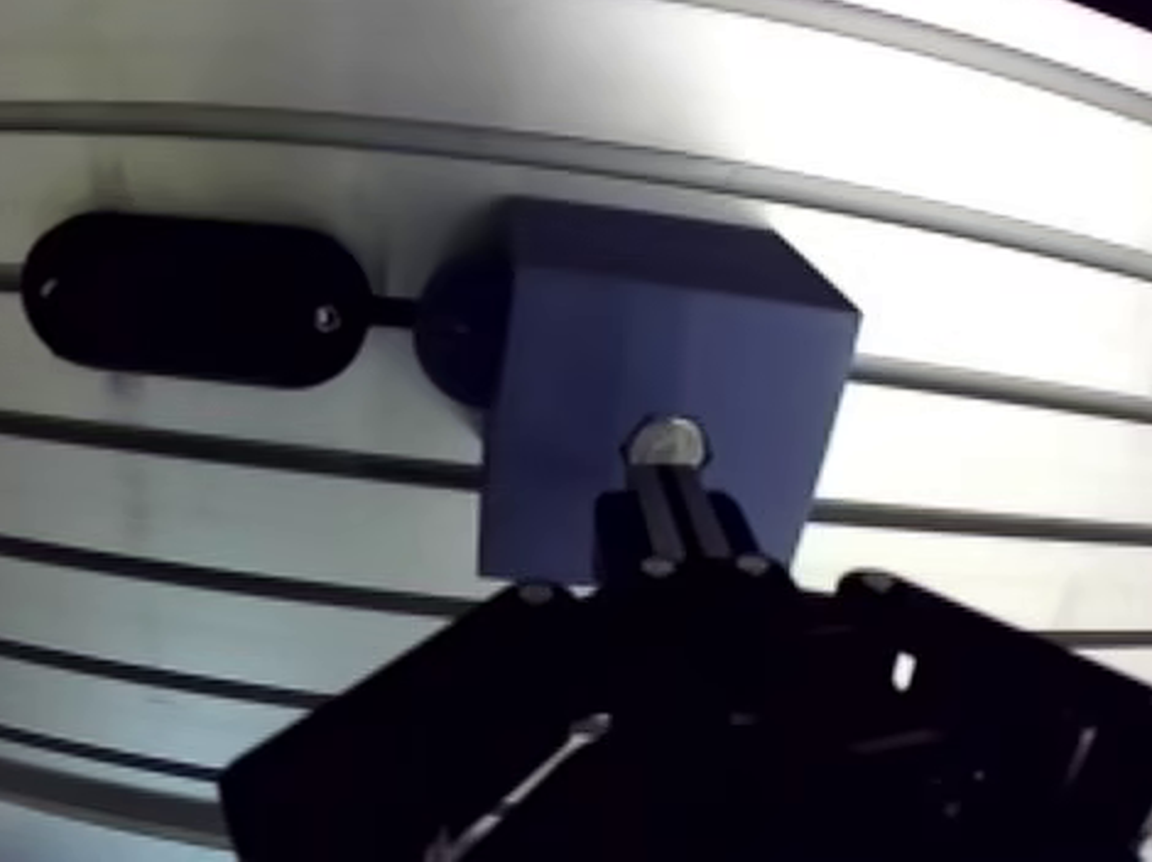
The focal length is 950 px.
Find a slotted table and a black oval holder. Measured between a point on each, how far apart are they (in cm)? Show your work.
Slotted table: pixel (1055, 468), depth ≈ 28.1 cm
Black oval holder: pixel (185, 299), depth ≈ 24.7 cm
Offset across the image ≈ 28.2 cm
Depth offset = 28.1 − 24.7 = 3.4 cm
Straight-line distance = √(offset across the image² + depth offset²) = √(28.2² + 3.4²) = 28.4 cm
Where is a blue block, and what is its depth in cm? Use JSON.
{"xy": [650, 334], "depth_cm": 19.0}
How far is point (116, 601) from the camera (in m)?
0.308
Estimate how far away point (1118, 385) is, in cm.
26.7
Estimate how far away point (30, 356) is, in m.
0.268
